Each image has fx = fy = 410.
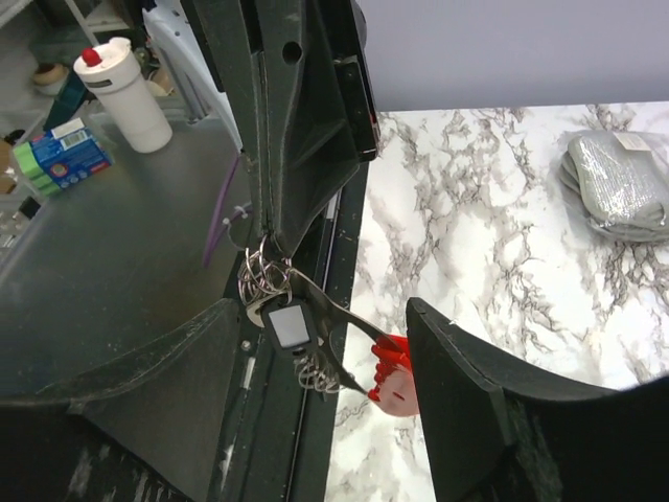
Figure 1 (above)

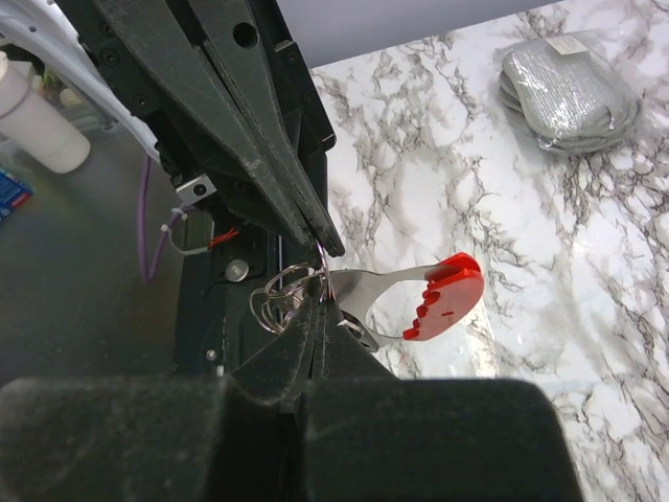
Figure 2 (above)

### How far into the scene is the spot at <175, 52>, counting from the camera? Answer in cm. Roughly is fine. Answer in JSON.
{"result_cm": 14}

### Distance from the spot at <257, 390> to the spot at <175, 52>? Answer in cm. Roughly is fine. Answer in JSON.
{"result_cm": 12}

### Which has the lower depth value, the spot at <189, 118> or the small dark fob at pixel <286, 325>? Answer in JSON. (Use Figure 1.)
{"result": "small dark fob at pixel <286, 325>"}

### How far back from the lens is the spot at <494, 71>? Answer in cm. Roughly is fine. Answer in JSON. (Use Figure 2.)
{"result_cm": 55}

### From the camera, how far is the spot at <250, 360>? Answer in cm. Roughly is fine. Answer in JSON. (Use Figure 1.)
{"result_cm": 47}

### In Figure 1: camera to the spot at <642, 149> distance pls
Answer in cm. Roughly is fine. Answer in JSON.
{"result_cm": 48}

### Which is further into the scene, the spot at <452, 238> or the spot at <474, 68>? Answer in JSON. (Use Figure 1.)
{"result": "spot at <474, 68>"}

